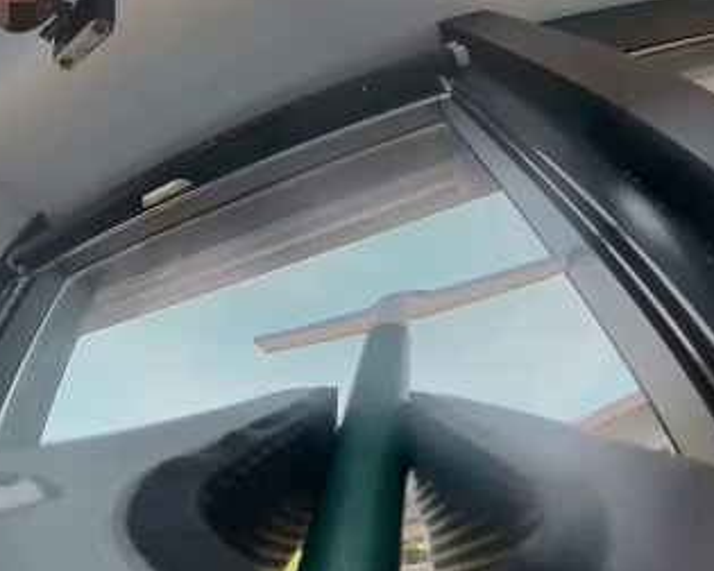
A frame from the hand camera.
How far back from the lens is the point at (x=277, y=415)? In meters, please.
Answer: 0.091 m
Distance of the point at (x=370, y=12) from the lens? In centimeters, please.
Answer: 39.0 cm
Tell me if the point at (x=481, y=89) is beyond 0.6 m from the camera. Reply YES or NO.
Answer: NO
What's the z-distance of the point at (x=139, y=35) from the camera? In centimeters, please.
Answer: 36.5 cm
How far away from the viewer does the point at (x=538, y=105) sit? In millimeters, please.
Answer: 245 mm
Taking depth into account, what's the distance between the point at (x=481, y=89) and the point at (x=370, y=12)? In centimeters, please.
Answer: 23.2 cm
